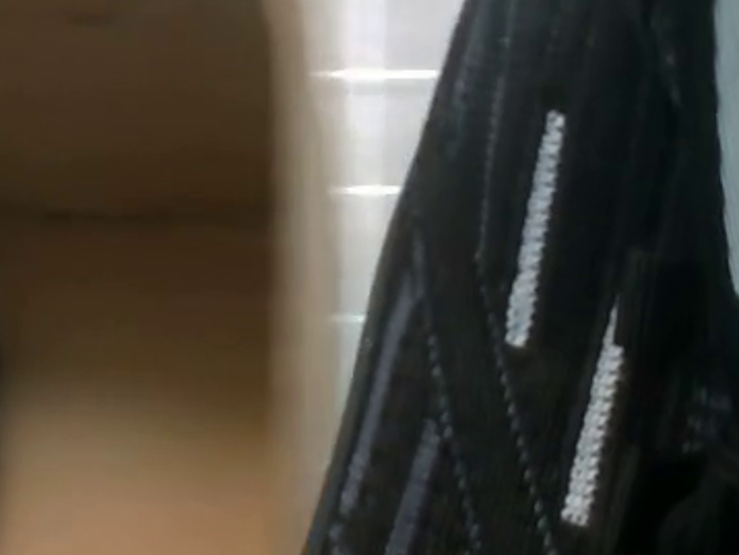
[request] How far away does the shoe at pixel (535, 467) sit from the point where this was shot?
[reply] 0.13 meters
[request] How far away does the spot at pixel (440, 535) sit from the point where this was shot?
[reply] 0.13 meters
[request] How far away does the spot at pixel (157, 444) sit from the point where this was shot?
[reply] 0.38 meters
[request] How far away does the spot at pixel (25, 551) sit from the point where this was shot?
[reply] 0.36 meters
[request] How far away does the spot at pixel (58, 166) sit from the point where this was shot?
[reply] 0.38 meters
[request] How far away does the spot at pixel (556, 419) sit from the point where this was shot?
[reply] 0.12 meters
